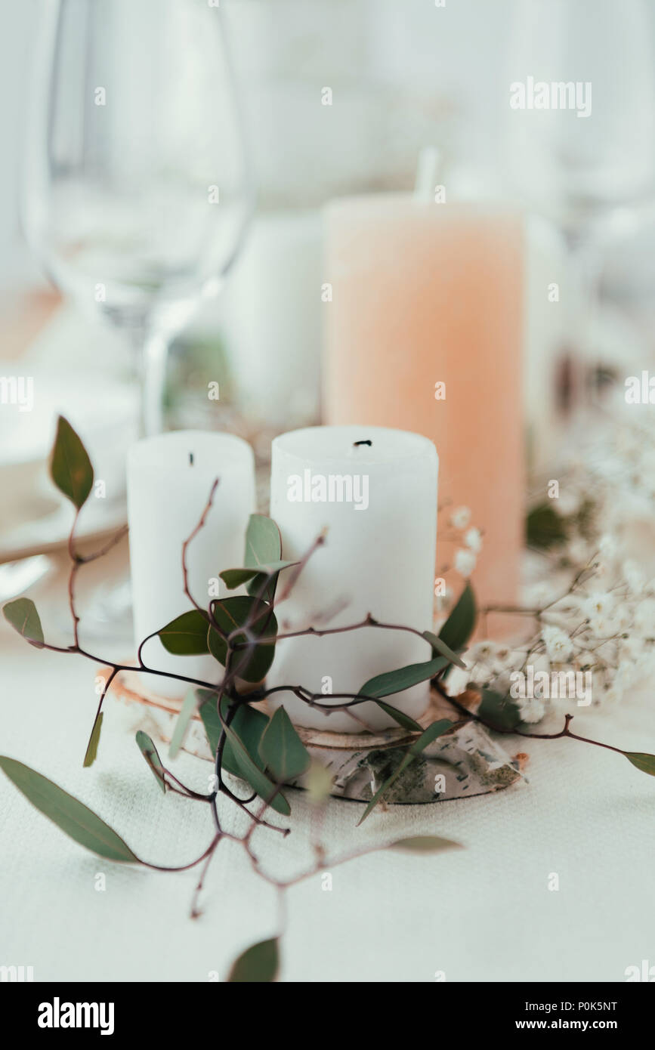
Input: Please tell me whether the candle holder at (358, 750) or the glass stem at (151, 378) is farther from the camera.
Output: the glass stem
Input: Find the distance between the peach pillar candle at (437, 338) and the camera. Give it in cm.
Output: 58.2 cm
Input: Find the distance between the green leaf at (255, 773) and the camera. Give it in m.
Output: 0.457 m
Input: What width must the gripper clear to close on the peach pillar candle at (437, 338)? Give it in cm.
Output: 8.1 cm
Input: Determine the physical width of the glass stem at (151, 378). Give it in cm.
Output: 1.1 cm
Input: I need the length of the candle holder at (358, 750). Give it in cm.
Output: 13.7 cm
